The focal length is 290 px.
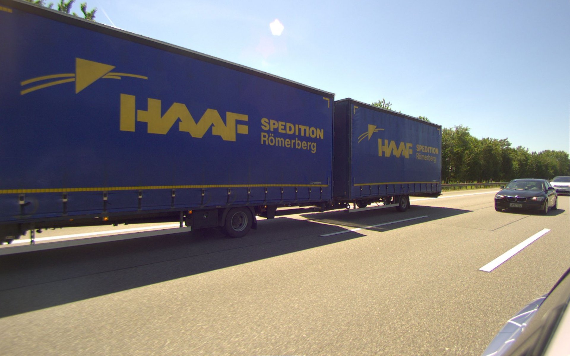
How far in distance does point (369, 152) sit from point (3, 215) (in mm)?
9618

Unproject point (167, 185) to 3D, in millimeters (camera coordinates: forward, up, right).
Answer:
(5769, -210, -2230)

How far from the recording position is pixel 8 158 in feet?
14.5

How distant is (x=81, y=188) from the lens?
4.86 m

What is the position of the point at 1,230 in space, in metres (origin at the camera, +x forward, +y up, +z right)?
(4.87, -0.90, -4.63)

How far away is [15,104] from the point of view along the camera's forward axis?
446 cm

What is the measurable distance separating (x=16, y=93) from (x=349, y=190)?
8609 mm

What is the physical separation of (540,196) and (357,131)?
852cm

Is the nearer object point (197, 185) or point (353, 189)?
point (197, 185)

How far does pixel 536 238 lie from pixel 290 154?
6.48 metres

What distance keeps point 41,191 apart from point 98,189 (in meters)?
0.75

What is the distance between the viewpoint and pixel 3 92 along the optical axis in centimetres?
443

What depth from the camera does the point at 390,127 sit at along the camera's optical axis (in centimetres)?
1147

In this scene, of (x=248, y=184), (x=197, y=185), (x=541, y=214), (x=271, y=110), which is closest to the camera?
(x=197, y=185)

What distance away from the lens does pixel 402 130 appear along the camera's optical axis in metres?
12.0

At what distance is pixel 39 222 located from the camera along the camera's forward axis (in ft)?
15.4

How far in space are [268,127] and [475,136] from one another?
4886 cm

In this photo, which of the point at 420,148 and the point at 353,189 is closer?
the point at 353,189

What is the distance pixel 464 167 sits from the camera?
49.5m

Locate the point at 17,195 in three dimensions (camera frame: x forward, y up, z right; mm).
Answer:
(4499, -306, -4019)

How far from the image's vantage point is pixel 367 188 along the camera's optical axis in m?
10.4

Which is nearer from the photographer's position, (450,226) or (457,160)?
(450,226)

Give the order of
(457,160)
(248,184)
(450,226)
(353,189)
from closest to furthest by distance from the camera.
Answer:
1. (248,184)
2. (450,226)
3. (353,189)
4. (457,160)
